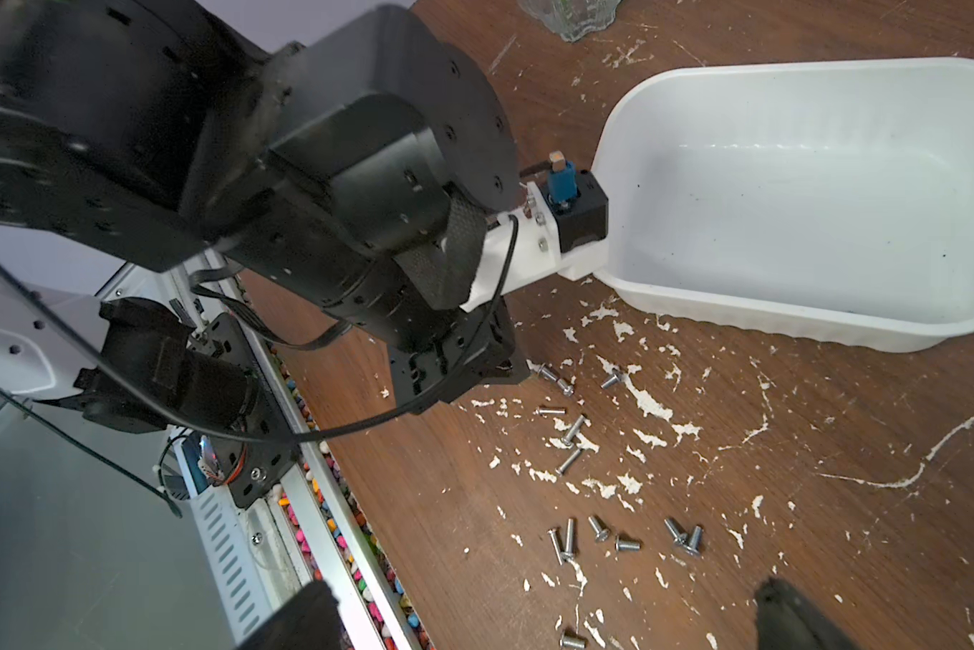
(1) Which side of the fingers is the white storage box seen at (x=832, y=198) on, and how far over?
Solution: The lateral shift required before the jaws line up with the white storage box seen at (x=832, y=198) is 20.1 cm to the right.
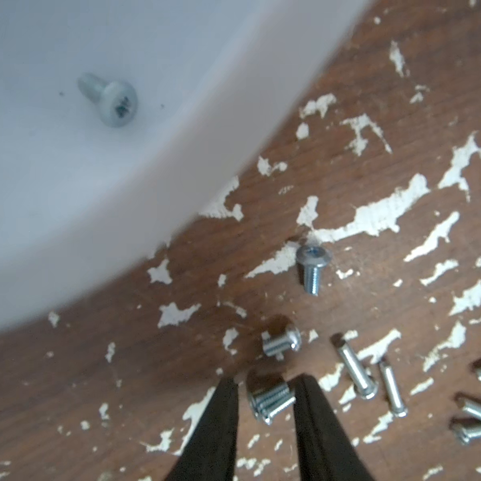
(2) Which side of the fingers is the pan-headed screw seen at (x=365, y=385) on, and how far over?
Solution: The lateral shift required before the jaws line up with the pan-headed screw seen at (x=365, y=385) is 3.9 cm to the right.
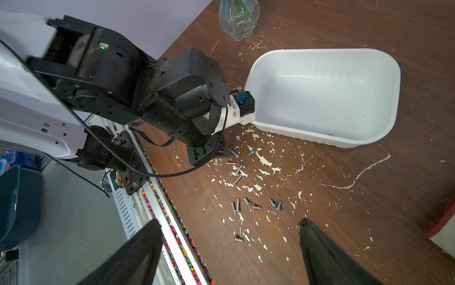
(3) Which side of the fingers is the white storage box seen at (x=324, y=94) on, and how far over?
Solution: The lateral shift required before the jaws line up with the white storage box seen at (x=324, y=94) is 20.1 cm to the right.
